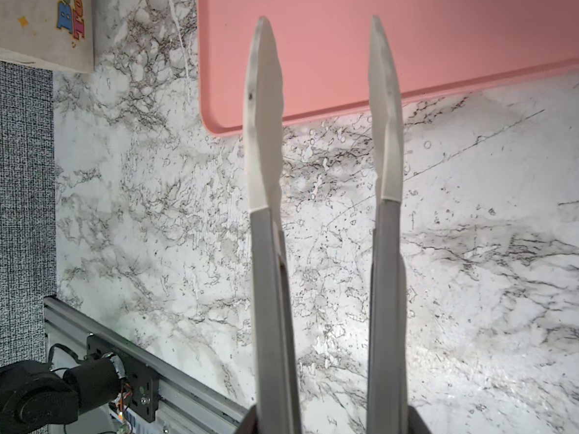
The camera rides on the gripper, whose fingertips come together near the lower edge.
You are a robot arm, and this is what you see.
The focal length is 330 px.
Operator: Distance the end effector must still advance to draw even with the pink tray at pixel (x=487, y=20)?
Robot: 19.5cm
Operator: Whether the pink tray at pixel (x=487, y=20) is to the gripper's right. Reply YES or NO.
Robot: YES
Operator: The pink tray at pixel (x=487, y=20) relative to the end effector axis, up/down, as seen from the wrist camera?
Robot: up by 11.1cm
